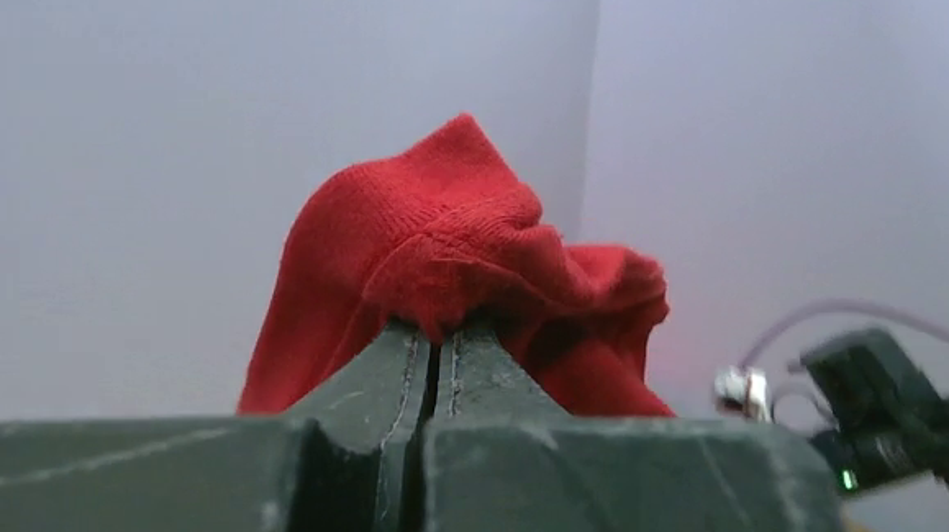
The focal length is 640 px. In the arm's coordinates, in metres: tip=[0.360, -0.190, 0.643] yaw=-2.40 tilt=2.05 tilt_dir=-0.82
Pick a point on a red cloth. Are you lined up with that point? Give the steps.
Red cloth: at (426, 236)
Where the gripper would land if lowered straight down: (444, 299)
Offset right in the picture ≈ -0.002 m
Offset up in the picture ≈ -0.031 m, after correcting for the viewing angle (in raw pixels, the point is above the landing spot)
Picture right, in the arm's axes = (cos(yaw), sin(yaw)) = (cos(-2.40), sin(-2.40)) = (-0.737, -0.675)
Picture up, in the arm's axes = (-sin(yaw), cos(yaw)) = (0.675, -0.737)
Move = offset right × picture right + offset up × picture up = -0.002 × (-0.737, -0.675) + (-0.031) × (0.675, -0.737) = (-0.019, 0.024) m
New position = tip + move = (0.360, -0.190) + (-0.019, 0.024) = (0.341, -0.166) m
Distance to move = √((-0.019)² + 0.024²) = 0.031 m
Lined up (within 0.02 m)? 0.031 ≥ 0.02, so no
